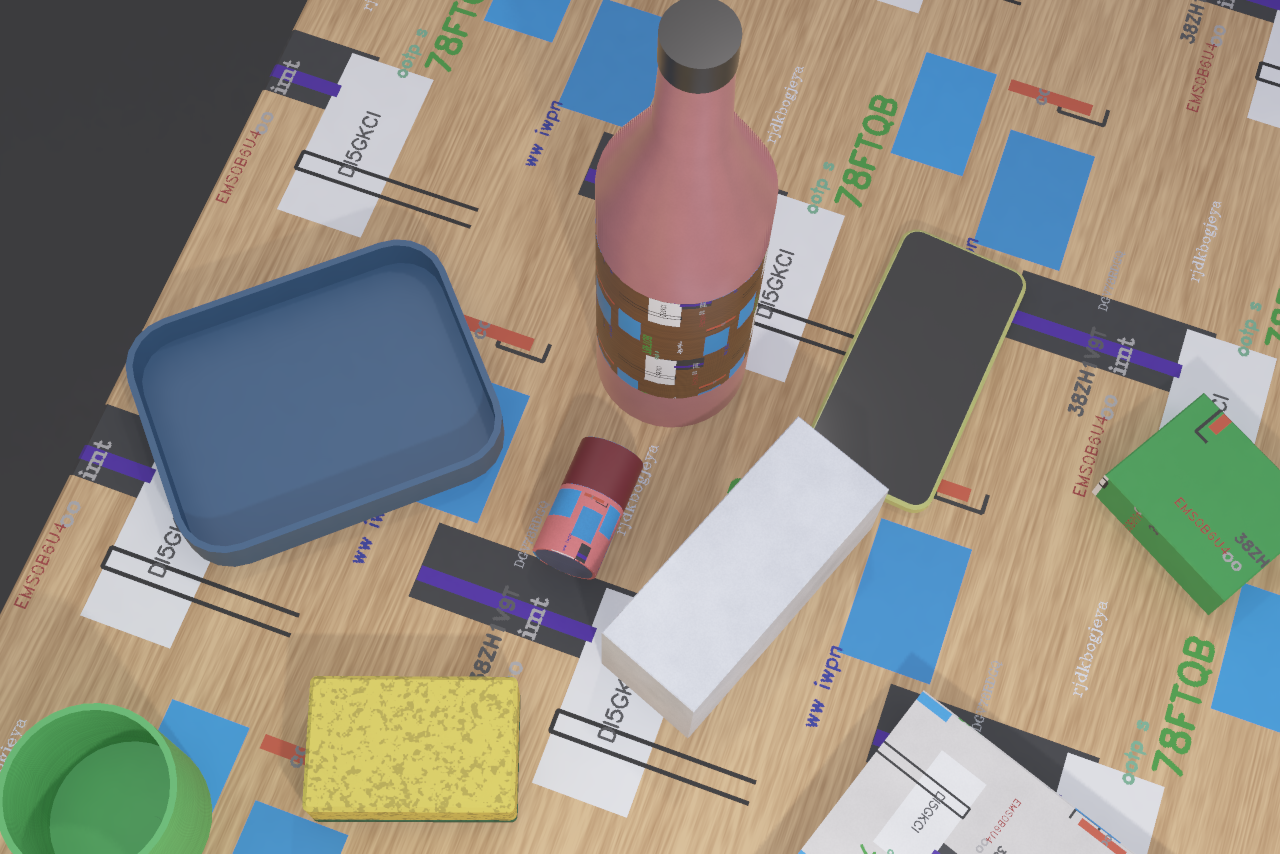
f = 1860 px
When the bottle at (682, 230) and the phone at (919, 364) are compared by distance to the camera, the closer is the bottle.
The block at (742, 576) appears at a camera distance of 839 millimeters.
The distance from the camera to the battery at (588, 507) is 879 millimeters.
